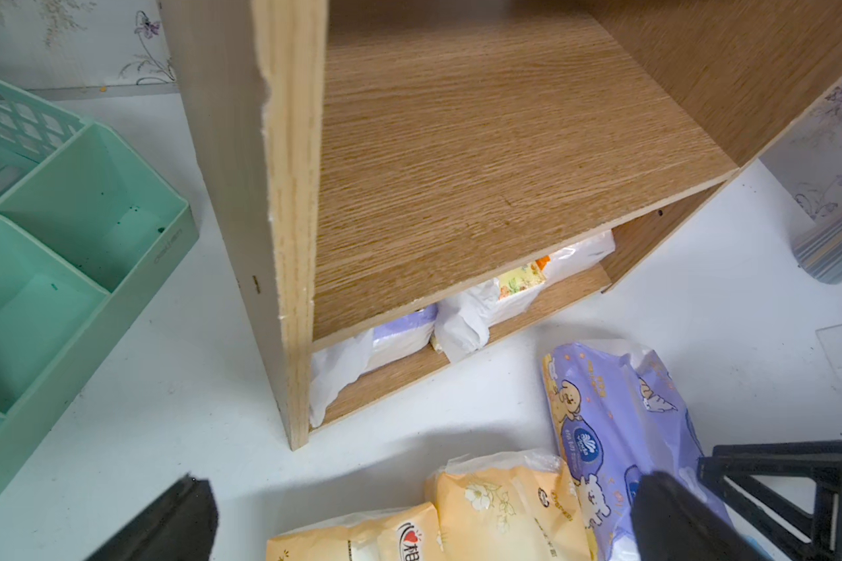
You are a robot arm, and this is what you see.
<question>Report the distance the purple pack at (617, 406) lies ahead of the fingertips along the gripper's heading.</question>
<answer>Estimated 7.1 in.</answer>
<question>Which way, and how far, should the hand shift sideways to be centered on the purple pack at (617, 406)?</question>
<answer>5.5 in to the right, more or less.</answer>
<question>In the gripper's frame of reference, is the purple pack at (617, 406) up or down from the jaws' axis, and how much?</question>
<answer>Go 6.4 in down.</answer>
